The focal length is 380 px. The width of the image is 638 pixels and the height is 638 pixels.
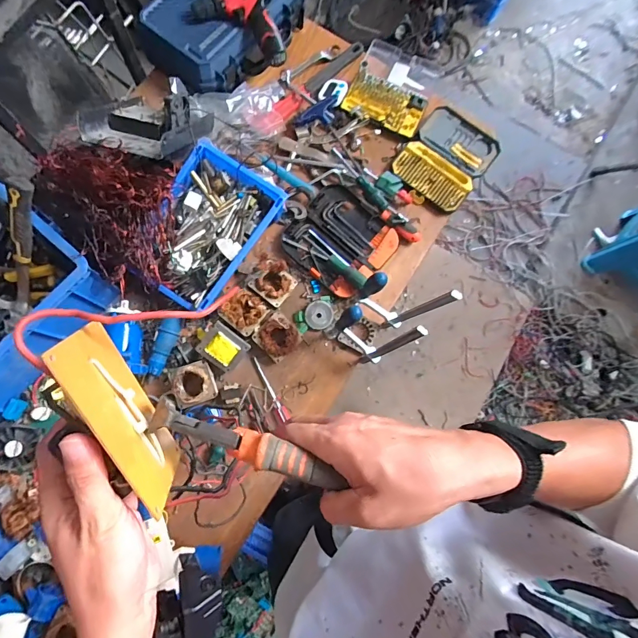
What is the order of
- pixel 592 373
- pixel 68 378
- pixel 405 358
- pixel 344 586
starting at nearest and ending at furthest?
pixel 68 378 → pixel 344 586 → pixel 405 358 → pixel 592 373

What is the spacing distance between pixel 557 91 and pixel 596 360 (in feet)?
4.451

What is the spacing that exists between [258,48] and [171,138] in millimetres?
357

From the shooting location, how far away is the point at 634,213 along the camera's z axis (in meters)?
1.890

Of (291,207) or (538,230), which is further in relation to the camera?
(538,230)

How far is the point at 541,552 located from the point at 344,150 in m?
0.860

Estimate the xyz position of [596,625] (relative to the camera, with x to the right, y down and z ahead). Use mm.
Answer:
(160, 178, 228)

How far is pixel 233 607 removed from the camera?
119.6cm

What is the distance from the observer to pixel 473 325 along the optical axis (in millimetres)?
1691

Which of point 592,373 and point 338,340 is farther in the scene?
point 592,373

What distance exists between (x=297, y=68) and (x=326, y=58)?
0.083 m

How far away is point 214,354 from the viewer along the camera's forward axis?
738 mm

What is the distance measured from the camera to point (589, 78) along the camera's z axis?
2053 mm

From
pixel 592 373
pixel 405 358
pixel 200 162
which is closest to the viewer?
pixel 200 162

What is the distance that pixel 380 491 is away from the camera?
238 mm

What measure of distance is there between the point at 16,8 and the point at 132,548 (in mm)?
1027

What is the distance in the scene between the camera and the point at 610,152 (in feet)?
6.741

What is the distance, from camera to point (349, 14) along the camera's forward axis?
196.2cm

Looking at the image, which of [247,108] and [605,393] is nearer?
[247,108]

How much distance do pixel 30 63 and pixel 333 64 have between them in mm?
833

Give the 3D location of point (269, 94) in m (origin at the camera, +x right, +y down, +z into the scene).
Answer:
(-0.118, -0.516, 0.882)

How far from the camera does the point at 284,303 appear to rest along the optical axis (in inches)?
33.61

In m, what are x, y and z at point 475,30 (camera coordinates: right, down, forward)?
(0.829, -1.545, 2.143)
